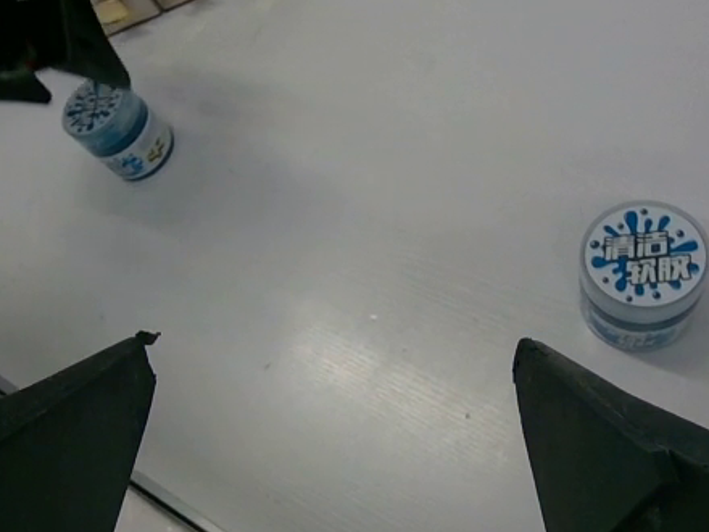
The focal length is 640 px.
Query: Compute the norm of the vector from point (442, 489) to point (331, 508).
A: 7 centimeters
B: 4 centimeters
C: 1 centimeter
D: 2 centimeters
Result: A
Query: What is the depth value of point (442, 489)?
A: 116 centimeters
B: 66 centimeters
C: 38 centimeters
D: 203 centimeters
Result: C
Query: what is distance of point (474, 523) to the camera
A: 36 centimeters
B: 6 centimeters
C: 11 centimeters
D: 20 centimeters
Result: A
